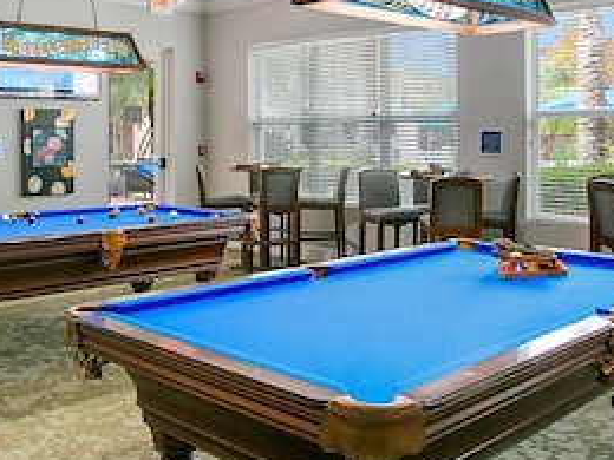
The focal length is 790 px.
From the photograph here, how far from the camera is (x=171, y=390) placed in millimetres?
2334

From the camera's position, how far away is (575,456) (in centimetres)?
343

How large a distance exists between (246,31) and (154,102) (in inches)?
53.9

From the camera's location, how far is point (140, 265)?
4.91m

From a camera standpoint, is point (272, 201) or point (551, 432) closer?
point (551, 432)

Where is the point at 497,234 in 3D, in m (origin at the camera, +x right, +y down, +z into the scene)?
(1.49, 0.02, 6.38)

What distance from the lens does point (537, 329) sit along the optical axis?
2369 millimetres

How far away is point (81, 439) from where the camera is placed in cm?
349

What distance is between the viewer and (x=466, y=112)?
6.80m

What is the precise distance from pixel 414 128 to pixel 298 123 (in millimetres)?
1502

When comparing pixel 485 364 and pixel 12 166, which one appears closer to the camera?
pixel 485 364

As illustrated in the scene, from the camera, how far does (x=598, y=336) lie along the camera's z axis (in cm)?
231

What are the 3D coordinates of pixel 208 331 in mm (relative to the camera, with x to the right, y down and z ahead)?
(-287, 287, 2299)

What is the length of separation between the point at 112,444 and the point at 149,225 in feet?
5.81

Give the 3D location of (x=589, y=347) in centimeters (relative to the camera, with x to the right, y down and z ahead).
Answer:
(77, 32, 228)

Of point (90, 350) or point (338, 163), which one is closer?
point (90, 350)

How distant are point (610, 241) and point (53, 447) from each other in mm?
3501

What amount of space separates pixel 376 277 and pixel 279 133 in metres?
5.60

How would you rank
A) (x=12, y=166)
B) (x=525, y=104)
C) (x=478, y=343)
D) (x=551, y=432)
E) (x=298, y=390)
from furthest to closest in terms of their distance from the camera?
(x=12, y=166), (x=525, y=104), (x=551, y=432), (x=478, y=343), (x=298, y=390)

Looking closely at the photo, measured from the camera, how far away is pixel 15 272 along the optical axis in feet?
14.0

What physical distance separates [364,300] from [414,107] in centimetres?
487

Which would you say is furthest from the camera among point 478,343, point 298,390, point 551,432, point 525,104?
point 525,104

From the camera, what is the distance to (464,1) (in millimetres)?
2815
